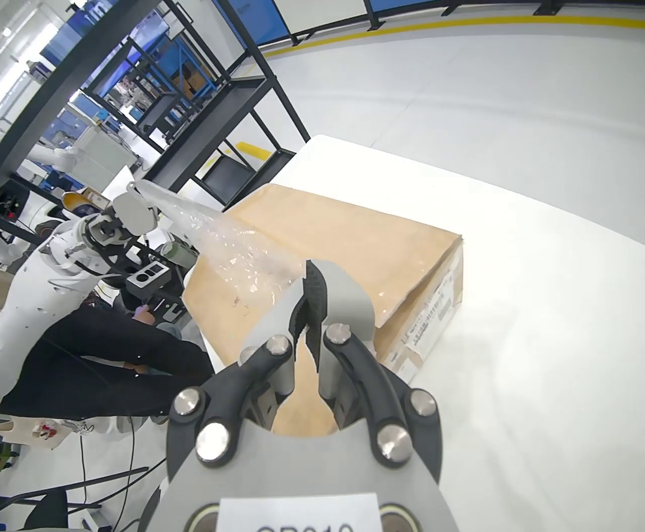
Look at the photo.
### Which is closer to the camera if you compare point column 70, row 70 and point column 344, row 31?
Should be point column 70, row 70.

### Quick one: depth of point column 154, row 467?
117.0 centimetres.

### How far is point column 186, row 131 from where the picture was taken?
Roughly 90.2 centimetres from the viewpoint.

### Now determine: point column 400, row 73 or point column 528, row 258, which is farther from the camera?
Point column 400, row 73 is the farther one.

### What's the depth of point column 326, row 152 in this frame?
It's about 61.9 centimetres away.

